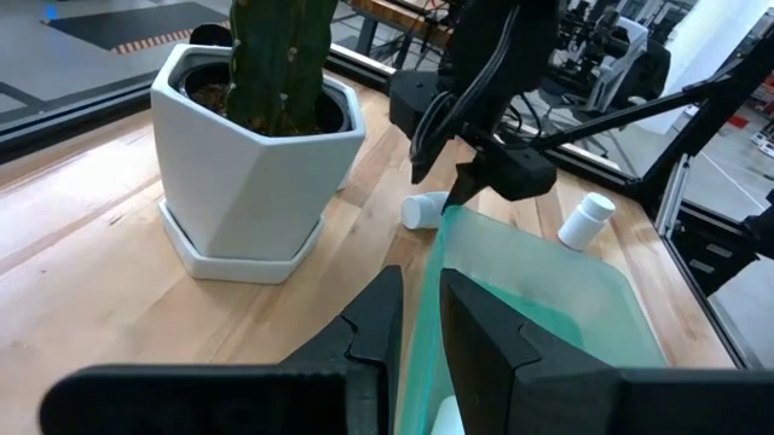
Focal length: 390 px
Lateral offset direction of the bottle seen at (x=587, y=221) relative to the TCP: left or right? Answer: right
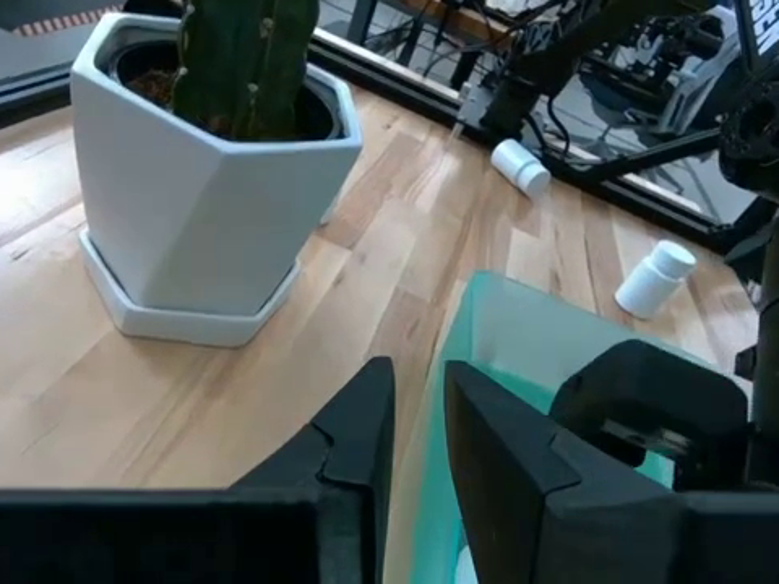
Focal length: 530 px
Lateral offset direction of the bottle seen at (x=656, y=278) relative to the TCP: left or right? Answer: right
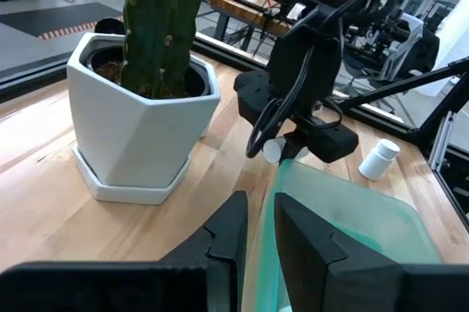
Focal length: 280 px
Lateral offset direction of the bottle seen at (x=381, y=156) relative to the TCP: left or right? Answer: right
